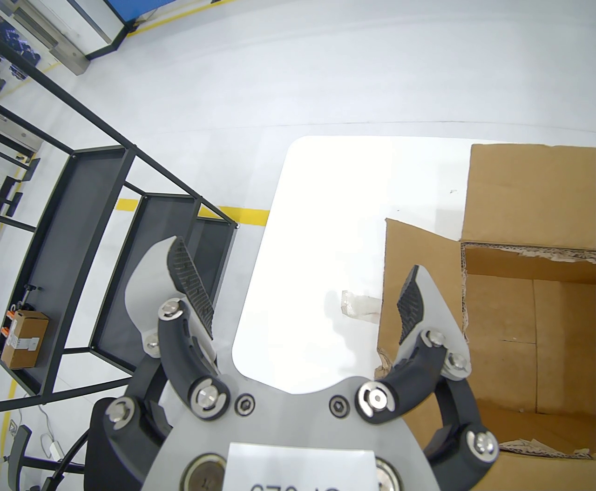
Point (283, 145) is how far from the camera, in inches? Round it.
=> 53 inches
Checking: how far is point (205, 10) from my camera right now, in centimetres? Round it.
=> 211 centimetres
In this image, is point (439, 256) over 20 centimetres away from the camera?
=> Yes
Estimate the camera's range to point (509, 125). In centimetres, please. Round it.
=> 102 centimetres
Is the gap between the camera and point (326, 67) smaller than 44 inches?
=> No
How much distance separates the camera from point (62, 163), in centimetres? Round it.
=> 206 centimetres
